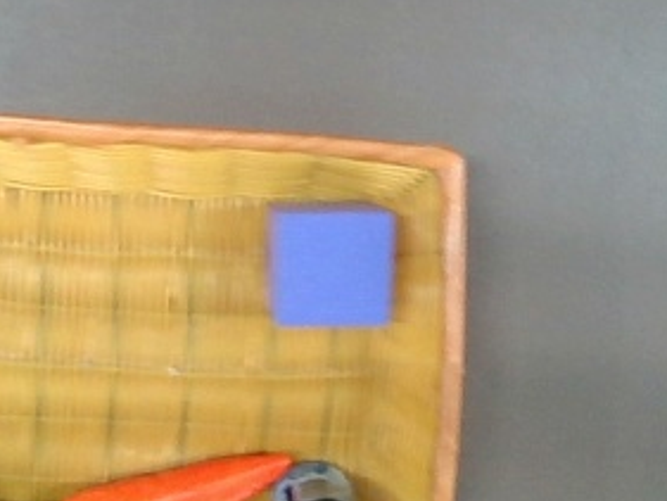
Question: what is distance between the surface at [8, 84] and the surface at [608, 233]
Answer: 368 mm.

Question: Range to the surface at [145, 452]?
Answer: 542 mm.

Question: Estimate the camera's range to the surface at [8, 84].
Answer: 515 mm.

